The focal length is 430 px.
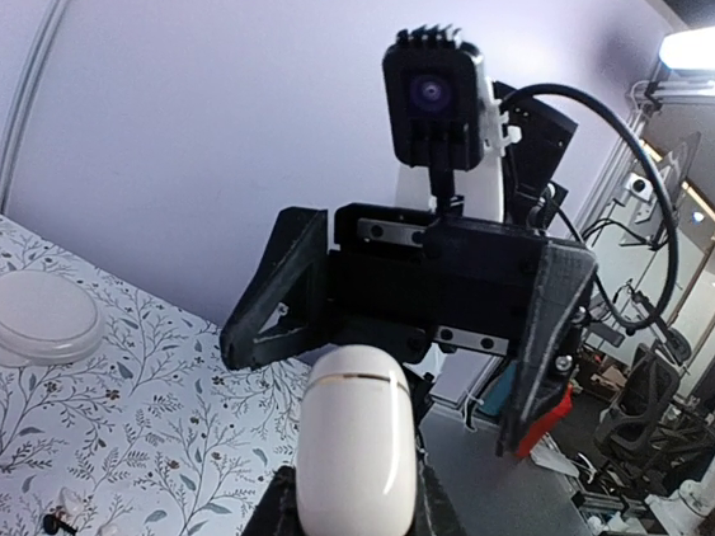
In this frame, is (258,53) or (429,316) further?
(258,53)

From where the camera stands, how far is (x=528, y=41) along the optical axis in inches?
24.93

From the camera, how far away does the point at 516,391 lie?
0.110 metres

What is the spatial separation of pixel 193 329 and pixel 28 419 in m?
0.335

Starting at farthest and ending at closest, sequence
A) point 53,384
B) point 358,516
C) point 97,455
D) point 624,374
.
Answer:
point 624,374
point 53,384
point 97,455
point 358,516

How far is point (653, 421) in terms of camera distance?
203.3 cm

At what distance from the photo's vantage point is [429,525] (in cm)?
6.6

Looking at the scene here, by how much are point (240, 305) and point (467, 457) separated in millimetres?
670

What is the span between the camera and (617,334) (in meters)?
0.784

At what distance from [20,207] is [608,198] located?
112.1cm

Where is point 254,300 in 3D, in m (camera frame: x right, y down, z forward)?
(-0.036, 0.011, 0.148)

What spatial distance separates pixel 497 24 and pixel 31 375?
2.744 ft

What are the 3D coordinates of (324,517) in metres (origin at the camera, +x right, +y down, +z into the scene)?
(-0.005, 0.041, 0.063)

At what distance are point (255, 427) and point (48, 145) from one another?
614 millimetres

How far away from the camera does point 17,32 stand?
486 millimetres

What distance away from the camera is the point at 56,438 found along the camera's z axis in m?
0.336

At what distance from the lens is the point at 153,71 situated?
0.610 m

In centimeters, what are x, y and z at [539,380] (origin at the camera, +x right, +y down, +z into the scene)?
(5.1, 3.2, 11.2)

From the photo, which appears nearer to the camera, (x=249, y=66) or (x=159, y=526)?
(x=159, y=526)

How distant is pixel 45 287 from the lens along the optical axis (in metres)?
0.486

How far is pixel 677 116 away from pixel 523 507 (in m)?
0.723

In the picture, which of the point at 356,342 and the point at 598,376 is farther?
the point at 598,376

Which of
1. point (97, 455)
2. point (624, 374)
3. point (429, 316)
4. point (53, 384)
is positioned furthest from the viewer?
point (624, 374)
